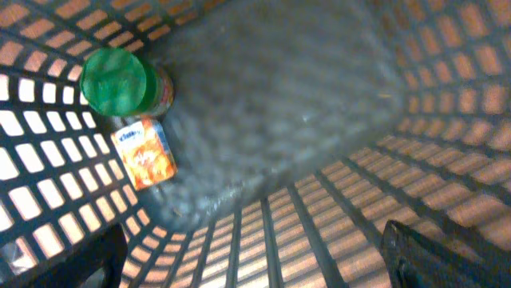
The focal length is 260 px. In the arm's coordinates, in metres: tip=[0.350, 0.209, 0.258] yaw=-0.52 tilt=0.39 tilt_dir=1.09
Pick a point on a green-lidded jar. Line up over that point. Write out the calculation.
Green-lidded jar: at (126, 87)
Going straight down, the gripper lands at: (257, 158)
Offset right in the image: about -0.125 m
Offset up in the image: about 0.076 m
Image right, in the arm's axes = (cos(yaw), sin(yaw)) = (cos(-0.52), sin(-0.52)) = (0.868, -0.497)
Image up, in the arm's axes = (-sin(yaw), cos(yaw)) = (0.497, 0.868)
Move = offset right * image right + offset up * image up = -0.125 * (0.868, -0.497) + 0.076 * (0.497, 0.868) = (-0.071, 0.128) m
Goal = tip + move = (0.350, 0.209) + (-0.071, 0.128) = (0.279, 0.337) m
Length of the move = sqrt((-0.071)^2 + 0.128^2) = 0.146 m
Lined up before moving (within 0.02 m)? 0.146 >= 0.02, so no
